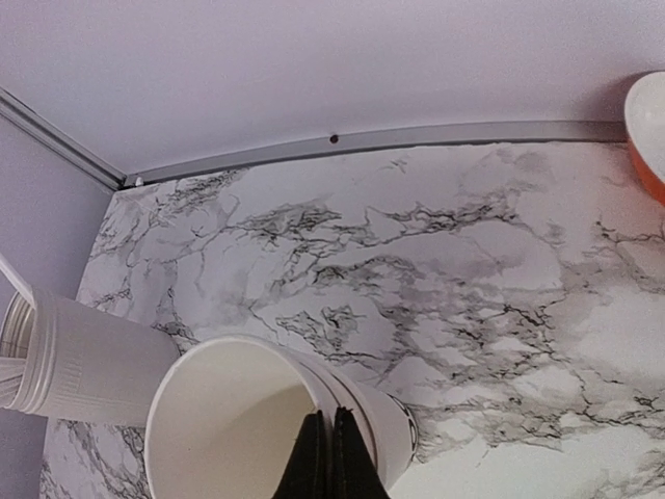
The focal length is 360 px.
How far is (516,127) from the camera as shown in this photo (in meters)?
0.27

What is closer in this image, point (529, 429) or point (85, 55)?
point (529, 429)

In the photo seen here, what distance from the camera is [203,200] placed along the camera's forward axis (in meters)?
0.40

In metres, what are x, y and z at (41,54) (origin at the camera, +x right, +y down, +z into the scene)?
(-0.340, -0.231, 0.294)

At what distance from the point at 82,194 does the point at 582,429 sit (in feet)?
2.35

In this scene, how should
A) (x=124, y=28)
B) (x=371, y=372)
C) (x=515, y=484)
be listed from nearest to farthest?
1. (x=515, y=484)
2. (x=371, y=372)
3. (x=124, y=28)

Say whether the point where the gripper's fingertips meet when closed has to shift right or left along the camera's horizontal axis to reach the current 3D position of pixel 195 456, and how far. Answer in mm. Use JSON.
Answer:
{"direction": "left", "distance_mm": 55}

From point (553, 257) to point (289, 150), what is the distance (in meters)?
0.28

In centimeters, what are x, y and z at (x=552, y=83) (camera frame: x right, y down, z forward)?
(17.9, -12.8, 22.3)

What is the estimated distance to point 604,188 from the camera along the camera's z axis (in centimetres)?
20.5

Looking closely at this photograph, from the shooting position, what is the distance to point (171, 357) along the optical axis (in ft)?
1.02

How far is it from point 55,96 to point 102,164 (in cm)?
17.7

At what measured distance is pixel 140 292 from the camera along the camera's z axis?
1.275 feet

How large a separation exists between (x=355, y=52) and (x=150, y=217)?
338 millimetres

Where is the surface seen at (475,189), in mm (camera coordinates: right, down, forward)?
(115, -43, 254)

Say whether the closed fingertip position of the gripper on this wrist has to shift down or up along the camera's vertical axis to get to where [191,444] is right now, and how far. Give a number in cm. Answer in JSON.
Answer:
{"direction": "down", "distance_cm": 3.2}

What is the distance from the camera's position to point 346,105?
31.7 centimetres

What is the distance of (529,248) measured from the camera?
8.63 inches

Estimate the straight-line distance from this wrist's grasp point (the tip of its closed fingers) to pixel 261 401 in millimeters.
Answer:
83

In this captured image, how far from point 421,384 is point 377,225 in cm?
12.6

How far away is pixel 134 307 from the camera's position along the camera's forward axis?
0.38 meters

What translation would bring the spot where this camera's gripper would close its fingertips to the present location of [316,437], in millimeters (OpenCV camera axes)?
(-3, -6, -16)

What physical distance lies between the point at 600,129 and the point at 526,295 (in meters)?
0.17

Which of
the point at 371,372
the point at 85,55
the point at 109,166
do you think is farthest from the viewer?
the point at 109,166

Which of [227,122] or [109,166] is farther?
[109,166]

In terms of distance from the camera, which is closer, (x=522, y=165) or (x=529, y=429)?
(x=529, y=429)

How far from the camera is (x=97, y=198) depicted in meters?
0.55
